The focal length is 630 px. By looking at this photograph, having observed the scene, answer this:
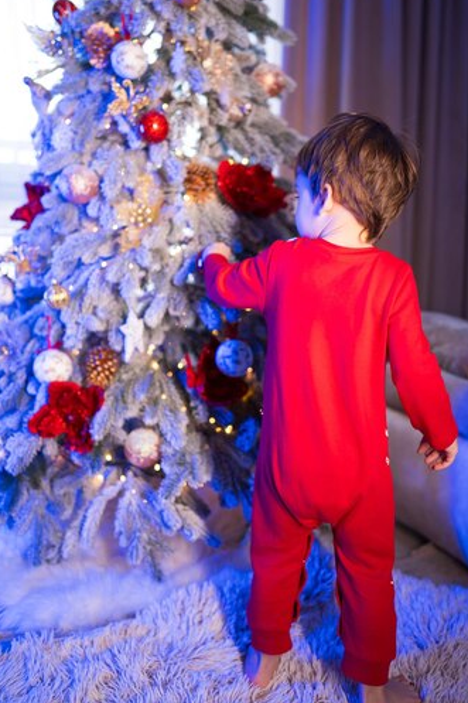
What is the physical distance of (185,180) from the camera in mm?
1504

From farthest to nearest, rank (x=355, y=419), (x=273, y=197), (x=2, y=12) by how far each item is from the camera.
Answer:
1. (x=2, y=12)
2. (x=273, y=197)
3. (x=355, y=419)

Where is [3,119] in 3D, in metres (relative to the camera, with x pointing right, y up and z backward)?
(-0.78, 0.79, -2.16)

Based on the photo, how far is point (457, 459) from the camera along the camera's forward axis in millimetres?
1783

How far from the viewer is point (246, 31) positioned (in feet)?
5.06

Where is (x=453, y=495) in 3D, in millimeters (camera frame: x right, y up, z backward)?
(618, -406, -1781)

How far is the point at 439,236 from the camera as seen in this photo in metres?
3.04

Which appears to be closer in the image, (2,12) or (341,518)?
(341,518)

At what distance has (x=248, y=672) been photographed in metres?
1.30

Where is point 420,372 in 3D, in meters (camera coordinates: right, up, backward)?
(0.34, -0.04, -1.15)

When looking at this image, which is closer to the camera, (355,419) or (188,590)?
(355,419)

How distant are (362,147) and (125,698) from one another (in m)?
1.11

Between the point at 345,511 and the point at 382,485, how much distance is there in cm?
8

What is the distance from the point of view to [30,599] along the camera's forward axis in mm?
1592

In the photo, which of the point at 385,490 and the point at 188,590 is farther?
the point at 188,590

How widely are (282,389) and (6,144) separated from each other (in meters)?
1.52

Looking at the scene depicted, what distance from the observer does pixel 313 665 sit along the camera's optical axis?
134cm

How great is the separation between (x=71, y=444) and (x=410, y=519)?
1084 millimetres

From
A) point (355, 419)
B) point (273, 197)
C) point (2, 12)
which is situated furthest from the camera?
point (2, 12)

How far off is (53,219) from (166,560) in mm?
945

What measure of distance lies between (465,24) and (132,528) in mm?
2700

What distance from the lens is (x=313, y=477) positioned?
117cm

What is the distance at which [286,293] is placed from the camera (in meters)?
1.19
